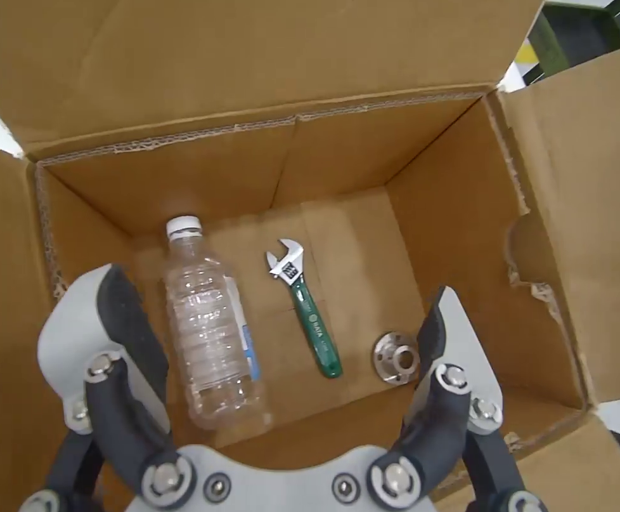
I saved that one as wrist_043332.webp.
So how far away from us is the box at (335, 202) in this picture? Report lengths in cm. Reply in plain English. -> Close to 34.8cm.
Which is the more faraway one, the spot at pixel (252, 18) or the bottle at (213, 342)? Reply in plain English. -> My answer is the bottle at (213, 342).
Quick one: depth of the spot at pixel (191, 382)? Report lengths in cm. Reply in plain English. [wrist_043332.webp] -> That's 23.1cm.
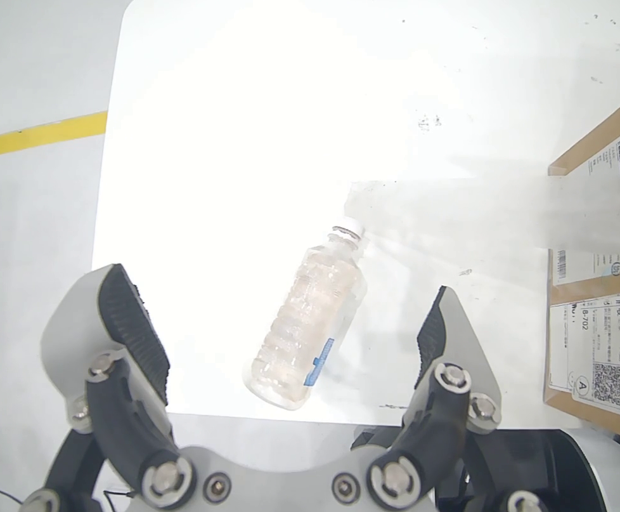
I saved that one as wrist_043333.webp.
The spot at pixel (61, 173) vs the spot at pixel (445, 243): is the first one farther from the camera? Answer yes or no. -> Yes.
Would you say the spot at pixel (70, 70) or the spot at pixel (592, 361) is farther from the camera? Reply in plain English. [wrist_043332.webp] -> The spot at pixel (592, 361) is deeper.
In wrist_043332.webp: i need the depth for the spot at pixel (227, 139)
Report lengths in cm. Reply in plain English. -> 18.5cm from the camera.
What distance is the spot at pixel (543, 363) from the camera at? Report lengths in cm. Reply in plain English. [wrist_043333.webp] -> Approximately 28.7cm.
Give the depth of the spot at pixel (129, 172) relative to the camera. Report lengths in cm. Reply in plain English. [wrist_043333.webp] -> Maybe 37.6cm.
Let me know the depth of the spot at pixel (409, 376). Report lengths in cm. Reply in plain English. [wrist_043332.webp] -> It's about 32.4cm away.
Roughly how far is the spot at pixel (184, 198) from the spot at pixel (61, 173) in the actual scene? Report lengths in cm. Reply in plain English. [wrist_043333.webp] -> Estimated: 112.8cm.
